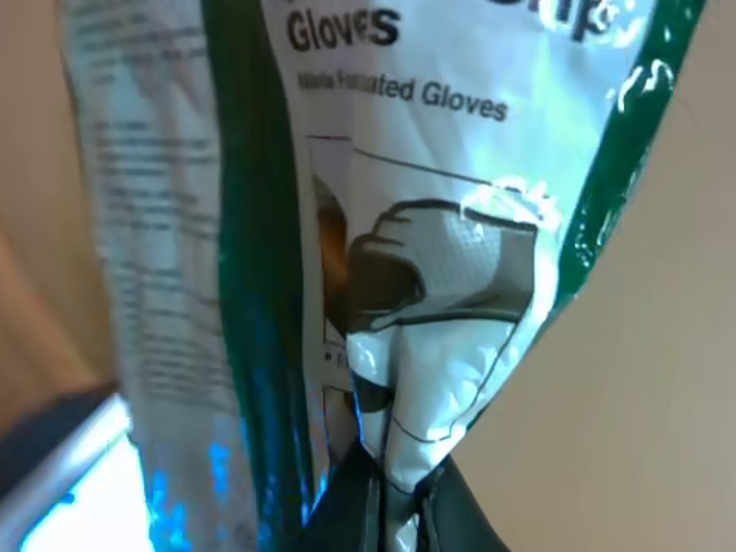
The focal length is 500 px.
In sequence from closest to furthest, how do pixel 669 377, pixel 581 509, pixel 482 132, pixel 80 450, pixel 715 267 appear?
pixel 482 132 → pixel 80 450 → pixel 715 267 → pixel 669 377 → pixel 581 509

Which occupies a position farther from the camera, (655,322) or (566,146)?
(655,322)

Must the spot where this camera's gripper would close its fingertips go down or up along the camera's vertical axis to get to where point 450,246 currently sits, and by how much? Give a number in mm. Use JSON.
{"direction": "up", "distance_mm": 39}

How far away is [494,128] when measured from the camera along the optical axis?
2.39 inches

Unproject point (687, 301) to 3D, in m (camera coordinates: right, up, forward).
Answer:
(0.155, -0.012, 0.230)

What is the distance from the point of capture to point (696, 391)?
0.818 ft

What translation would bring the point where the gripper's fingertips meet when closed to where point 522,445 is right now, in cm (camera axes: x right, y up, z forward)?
(8.3, -6.3, 18.7)

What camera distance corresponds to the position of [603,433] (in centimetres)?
27.0

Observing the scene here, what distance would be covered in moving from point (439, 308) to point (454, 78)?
1.21 inches

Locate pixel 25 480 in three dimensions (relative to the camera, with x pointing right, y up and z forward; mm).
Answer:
(-115, -69, 174)

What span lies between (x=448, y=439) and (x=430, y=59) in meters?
0.053

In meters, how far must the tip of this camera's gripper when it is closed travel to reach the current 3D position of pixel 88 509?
0.143

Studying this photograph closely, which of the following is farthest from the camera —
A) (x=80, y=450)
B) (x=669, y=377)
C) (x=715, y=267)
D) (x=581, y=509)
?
(x=581, y=509)

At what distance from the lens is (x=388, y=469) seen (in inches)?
2.96

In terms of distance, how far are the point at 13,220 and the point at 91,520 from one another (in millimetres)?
156

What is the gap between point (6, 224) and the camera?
25.5cm

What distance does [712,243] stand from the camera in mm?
217

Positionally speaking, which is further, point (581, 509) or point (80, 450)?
point (581, 509)

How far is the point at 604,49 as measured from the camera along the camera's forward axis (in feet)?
0.200

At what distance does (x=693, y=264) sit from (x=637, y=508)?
0.161 meters

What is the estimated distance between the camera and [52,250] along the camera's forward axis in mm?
259

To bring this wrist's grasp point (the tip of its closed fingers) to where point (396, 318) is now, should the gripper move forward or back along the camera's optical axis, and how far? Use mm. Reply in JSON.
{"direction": "back", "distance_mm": 22}

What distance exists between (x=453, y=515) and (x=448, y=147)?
47 millimetres

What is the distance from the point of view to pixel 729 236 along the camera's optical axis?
0.214m

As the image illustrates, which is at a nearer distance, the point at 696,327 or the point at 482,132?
the point at 482,132

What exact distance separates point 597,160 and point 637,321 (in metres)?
0.205

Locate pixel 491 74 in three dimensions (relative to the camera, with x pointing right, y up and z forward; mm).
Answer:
(15, 25, 60)
